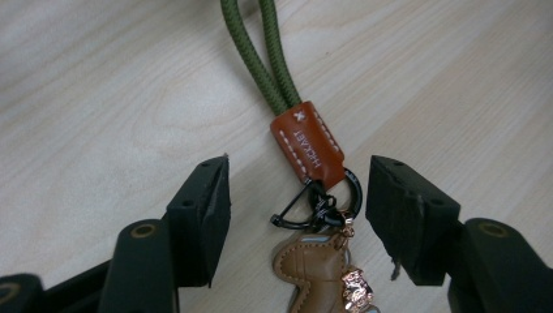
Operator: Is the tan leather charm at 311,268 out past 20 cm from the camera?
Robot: no
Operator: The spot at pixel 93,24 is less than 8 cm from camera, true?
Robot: no
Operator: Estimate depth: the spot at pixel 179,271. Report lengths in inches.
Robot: 2.8 in
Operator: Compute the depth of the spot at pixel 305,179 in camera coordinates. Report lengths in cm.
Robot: 12.3 cm
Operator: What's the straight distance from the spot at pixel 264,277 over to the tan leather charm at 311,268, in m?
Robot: 0.021 m
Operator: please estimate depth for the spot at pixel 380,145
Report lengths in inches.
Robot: 5.6 in
